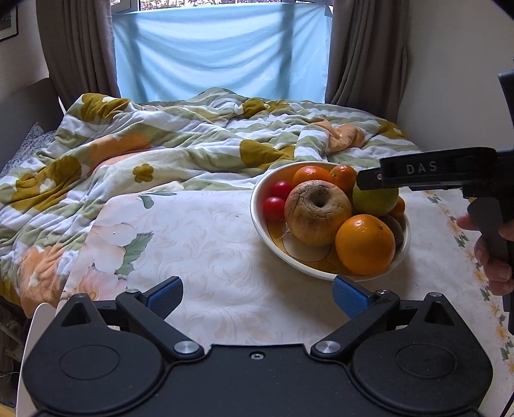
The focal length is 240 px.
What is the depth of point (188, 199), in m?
0.322
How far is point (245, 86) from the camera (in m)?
1.259
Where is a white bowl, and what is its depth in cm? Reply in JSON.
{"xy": [284, 173], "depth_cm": 31.5}
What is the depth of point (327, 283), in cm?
23.4
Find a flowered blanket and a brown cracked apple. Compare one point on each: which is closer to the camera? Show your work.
Flowered blanket: pixel (218, 139), depth: about 73.0 cm
Brown cracked apple: pixel (316, 209), depth: about 22.3 cm
Compare the depths: 22.3 < 73.0
Closer to the camera: brown cracked apple
